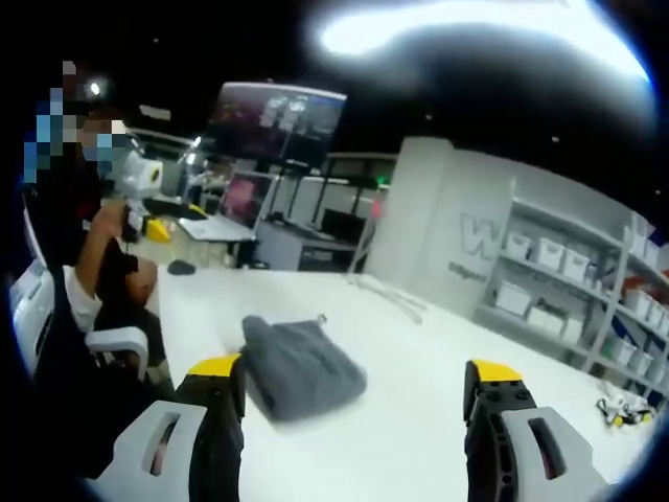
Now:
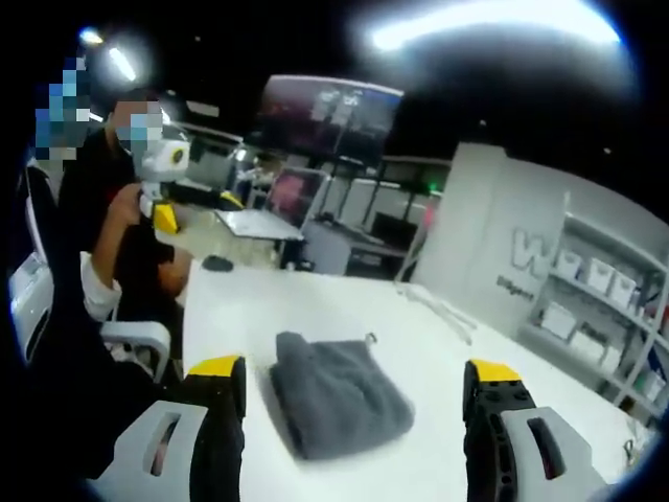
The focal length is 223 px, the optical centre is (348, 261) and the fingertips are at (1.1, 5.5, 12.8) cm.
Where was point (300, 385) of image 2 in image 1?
[266, 357]
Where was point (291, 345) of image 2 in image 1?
[255, 327]
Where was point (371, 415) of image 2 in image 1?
[329, 376]
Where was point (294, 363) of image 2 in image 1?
[259, 340]
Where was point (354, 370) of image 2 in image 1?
[310, 343]
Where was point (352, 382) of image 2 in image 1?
[310, 352]
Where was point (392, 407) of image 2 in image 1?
[345, 369]
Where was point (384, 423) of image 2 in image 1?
[340, 381]
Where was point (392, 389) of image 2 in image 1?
[344, 357]
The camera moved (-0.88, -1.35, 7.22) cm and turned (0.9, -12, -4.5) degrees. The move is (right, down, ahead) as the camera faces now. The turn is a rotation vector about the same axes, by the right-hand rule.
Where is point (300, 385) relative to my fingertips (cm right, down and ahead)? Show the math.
Same point in image 1: (266, 357)
Lens distortion: too large to triangulate
Depth ≈ 23.9 cm
Right of the camera ≈ -5.9 cm
Down from the camera ≈ 15.3 cm
Offset = (right, down, depth) - fingertips = (-5.9, 15.3, 23.9) - (1.1, 5.5, 12.8) = (-7.0, 9.8, 11.1) cm
Between the fingers? no
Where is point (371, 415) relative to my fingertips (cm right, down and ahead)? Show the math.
Same point in image 1: (329, 376)
Lens distortion: too large to triangulate
Depth ≈ 23.9 cm
Right of the camera ≈ 3.0 cm
Down from the camera ≈ 20.2 cm
Offset = (right, down, depth) - fingertips = (3.0, 20.2, 23.9) - (1.1, 5.5, 12.8) = (1.9, 14.7, 11.1) cm
Between the fingers? no
